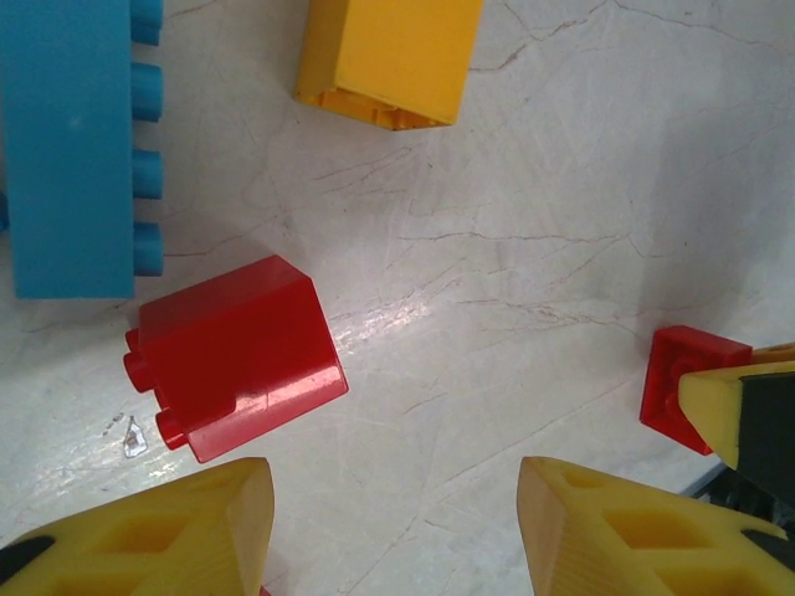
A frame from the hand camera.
To open up space between the gripper and the long blue brick near (68,138), which way should the gripper move sideways?
(A) left (B) right
Answer: (B) right
Is 7 centimeters of forward travel too little to carry the fingertips to the point where they line up with the yellow brick near (391,56)?
(A) No (B) Yes
Answer: (A) No
which way does the yellow brick near (391,56) need to move to get to the long blue brick near (68,138)? left or right?
(A) left (B) right
Answer: (A) left
